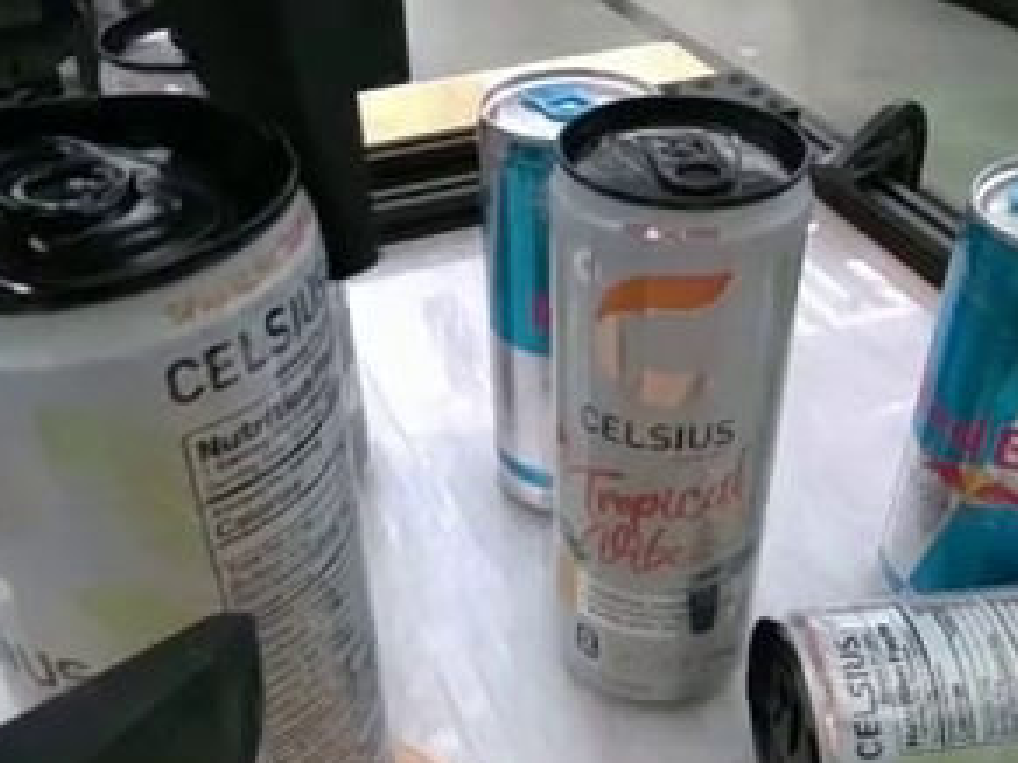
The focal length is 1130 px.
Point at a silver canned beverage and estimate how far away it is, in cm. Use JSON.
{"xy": [680, 190], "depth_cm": 23.4}
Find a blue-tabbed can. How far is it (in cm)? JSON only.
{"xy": [533, 103], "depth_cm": 32.0}
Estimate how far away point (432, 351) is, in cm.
46.2
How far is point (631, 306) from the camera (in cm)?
24.0
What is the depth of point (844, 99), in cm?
269.5
